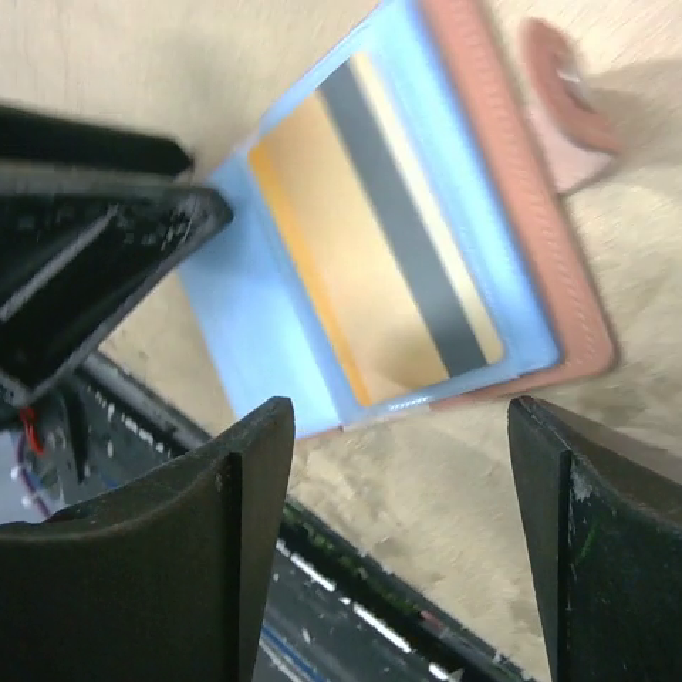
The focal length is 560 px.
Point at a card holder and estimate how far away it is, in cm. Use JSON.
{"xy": [368, 290], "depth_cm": 15.9}
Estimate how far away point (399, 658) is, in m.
0.21
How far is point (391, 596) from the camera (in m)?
0.21
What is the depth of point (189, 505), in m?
0.08
